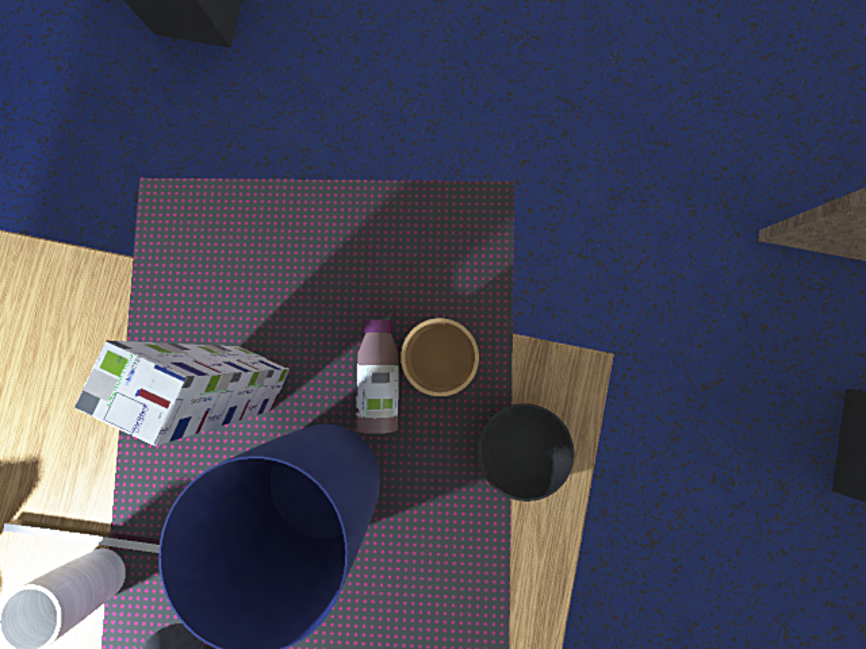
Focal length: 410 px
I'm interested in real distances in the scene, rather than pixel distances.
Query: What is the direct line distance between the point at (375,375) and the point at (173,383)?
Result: 17.7 cm
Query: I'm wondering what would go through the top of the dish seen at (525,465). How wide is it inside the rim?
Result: 9.1 cm
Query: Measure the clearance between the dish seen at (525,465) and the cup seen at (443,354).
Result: 4.3 cm
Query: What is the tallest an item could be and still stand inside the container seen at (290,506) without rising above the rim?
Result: 16.3 cm
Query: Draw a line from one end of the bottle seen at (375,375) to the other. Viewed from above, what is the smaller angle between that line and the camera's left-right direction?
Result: 90°
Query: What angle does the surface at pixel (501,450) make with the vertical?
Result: 90°
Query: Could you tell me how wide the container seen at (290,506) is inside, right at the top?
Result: 12.8 cm
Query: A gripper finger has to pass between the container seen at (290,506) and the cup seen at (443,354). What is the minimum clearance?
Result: 8.3 cm
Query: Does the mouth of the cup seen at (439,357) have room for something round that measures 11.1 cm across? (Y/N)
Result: N
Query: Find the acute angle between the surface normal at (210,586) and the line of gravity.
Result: 90°
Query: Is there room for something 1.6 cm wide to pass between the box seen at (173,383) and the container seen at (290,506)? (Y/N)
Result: Y
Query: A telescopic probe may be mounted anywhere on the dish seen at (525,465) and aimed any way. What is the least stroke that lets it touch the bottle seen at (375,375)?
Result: 8.4 cm
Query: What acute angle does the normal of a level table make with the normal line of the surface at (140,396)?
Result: 0°
